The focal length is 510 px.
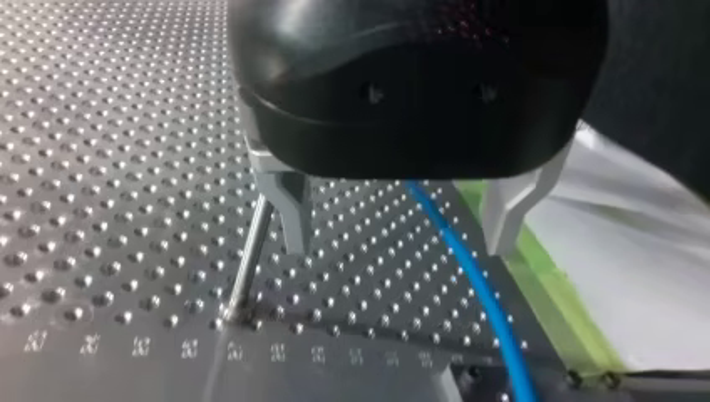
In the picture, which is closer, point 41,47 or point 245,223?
point 245,223

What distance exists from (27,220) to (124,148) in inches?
3.56

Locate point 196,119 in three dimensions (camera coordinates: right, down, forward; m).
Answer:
(-0.126, -0.075, 0.391)

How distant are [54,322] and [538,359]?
251mm

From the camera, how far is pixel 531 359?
0.298 meters

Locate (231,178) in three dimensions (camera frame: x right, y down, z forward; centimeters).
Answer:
(-8.8, -2.6, 34.7)

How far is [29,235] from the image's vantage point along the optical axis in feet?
0.813

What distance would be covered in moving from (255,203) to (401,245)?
4.01 inches

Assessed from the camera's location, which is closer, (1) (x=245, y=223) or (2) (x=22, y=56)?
(1) (x=245, y=223)

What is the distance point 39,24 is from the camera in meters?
0.430

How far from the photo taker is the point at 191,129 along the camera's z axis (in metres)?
0.377

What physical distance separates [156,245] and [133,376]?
3.28 inches

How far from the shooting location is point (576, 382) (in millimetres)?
291

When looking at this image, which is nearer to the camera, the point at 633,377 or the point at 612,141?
the point at 633,377

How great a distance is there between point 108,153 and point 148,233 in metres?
0.081

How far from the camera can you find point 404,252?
0.341 m

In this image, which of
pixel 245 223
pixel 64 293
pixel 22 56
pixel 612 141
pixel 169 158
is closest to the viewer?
pixel 64 293

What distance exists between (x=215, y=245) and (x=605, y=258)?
32.4 cm

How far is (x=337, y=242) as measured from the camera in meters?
0.325

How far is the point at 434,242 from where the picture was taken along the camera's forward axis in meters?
0.364

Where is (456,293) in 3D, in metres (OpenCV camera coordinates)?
(0.061, 0.049, 0.324)

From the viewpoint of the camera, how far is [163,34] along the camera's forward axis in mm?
499

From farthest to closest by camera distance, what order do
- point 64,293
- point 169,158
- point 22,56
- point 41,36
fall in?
point 41,36
point 22,56
point 169,158
point 64,293
